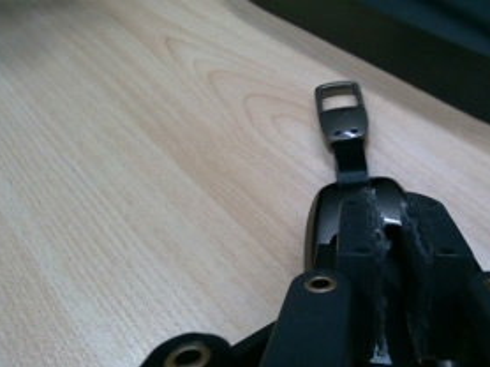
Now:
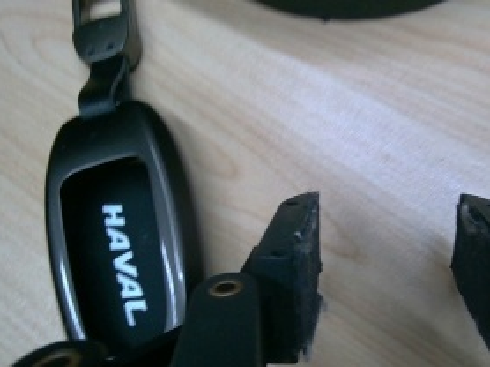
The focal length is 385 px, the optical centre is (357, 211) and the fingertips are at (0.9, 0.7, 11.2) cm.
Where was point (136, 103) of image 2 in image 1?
[384, 179]
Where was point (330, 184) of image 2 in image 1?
out of view
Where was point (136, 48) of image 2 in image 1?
[367, 135]
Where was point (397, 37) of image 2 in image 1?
out of view
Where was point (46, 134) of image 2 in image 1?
[281, 195]
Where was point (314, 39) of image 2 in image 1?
out of view
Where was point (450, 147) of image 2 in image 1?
out of view
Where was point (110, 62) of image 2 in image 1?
[352, 143]
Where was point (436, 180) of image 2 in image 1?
out of view
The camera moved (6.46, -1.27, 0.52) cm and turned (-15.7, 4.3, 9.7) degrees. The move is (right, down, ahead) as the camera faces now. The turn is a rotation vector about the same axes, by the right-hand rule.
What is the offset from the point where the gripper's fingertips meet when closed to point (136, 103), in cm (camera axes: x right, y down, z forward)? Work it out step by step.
Match in image 1: (384, 179)
Lens distortion: small
With the camera's turn undone = (384, 179) rotated by (15.7, -4.3, -9.7) degrees = (340, 66)
Disparity in x = 340 - 136 = 204 px
Pixels from centre = 340 - 357 = -17 px
Depth = (focal length * move right - pixels from centre * move ahead) / disparity = (385 * 6.46 - (-17) * 0.52) / 204 = (2487.1 - (-8.84)) / 204 = 2495.94 / 204 = 12.2 cm
Right of the camera = (x - centre x) * depth / focal length = (136 - 357) * 12.2 / 385 = -7.0 cm
Down from the camera = (y - centre y) * depth / focal length = (103 - 211) * 12.2 / 385 = -3.4 cm
From the fingertips = (right, down, depth) - fingertips = (-7.0, -3.4, 12.2) - (0.9, 0.7, 11.2) = (-7.9, -4.1, 1.0) cm
If I closed now, would that point be between the fingertips? no
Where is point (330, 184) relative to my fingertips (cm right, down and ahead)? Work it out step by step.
Match in image 1: out of view, so can't triangulate
Estimated depth: about 12.2 cm
Right of the camera = (x - centre x) * depth / focal length = (330 - 357) * 12.2 / 385 = -0.9 cm
Down from the camera = (y - centre y) * depth / focal length = (184 - 211) * 12.2 / 385 = -0.9 cm
From the fingertips = (right, down, depth) - fingertips = (-0.9, -0.9, 12.2) - (0.9, 0.7, 11.2) = (-1.8, -1.6, 1.0) cm
If I closed now, would that point be between the fingertips? maybe
